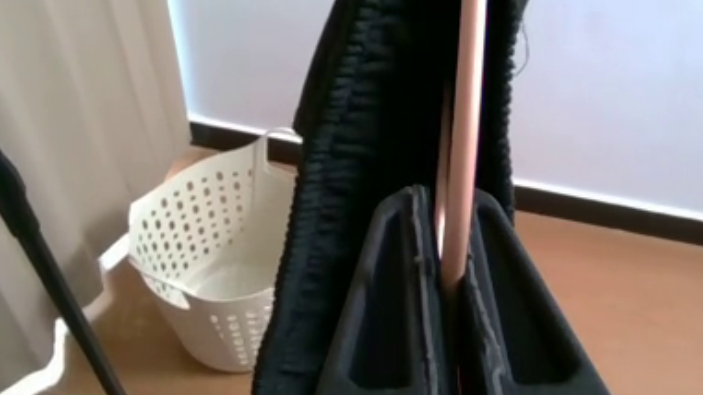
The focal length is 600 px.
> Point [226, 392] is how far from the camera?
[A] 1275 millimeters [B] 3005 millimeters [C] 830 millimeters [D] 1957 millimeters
A
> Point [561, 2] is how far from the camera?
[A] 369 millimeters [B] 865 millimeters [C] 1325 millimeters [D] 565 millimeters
C
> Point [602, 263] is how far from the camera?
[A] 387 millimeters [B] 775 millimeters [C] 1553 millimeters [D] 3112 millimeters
C
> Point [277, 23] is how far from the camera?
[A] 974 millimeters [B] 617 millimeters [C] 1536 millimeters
C
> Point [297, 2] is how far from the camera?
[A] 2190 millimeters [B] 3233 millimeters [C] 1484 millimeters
C
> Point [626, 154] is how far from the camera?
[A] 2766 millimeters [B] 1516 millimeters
B
